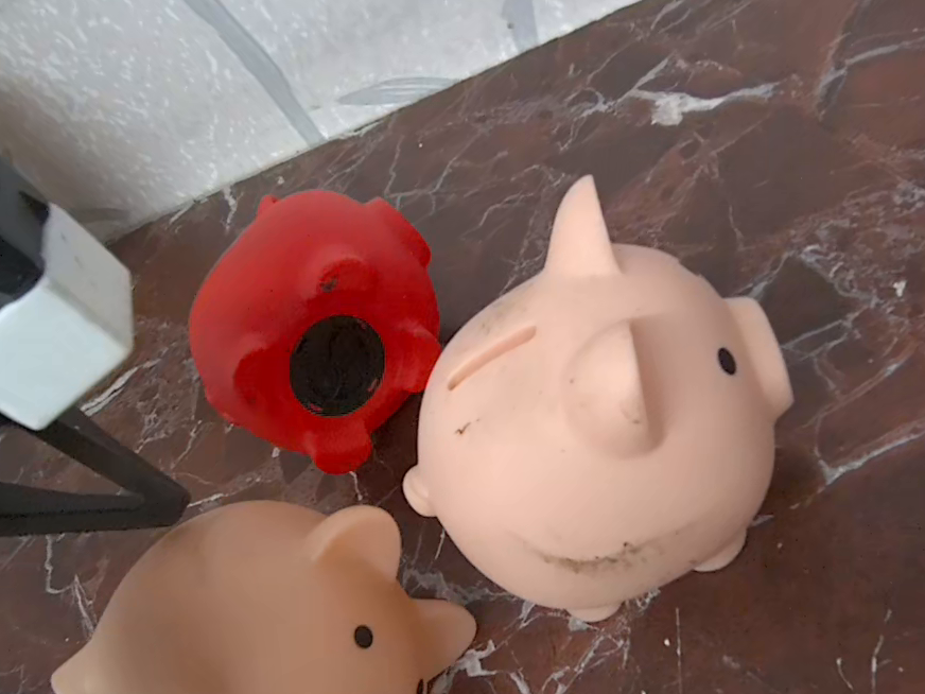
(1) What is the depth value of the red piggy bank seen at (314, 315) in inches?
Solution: about 12.0 inches
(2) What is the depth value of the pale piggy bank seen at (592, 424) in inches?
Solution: about 7.2 inches
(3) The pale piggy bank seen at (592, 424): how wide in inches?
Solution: about 4.1 inches
